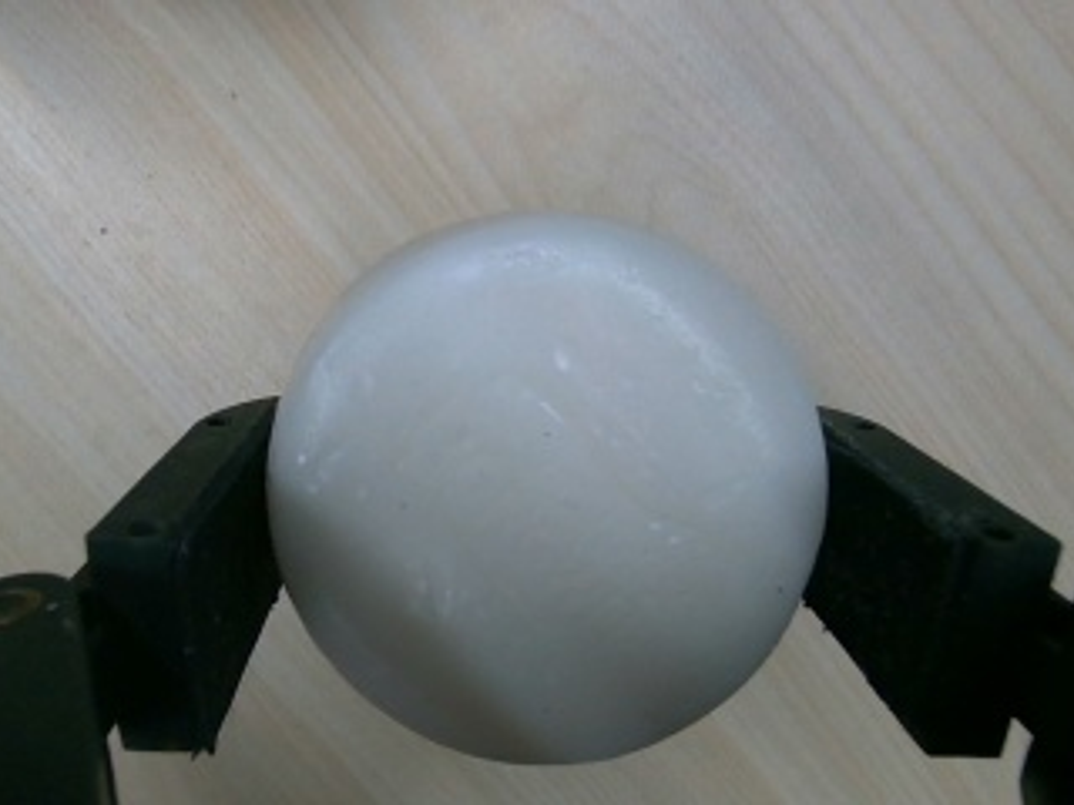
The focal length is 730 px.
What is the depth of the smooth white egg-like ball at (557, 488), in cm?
8.2
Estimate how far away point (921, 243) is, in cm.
16.7
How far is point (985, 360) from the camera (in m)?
0.17
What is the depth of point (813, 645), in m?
0.18
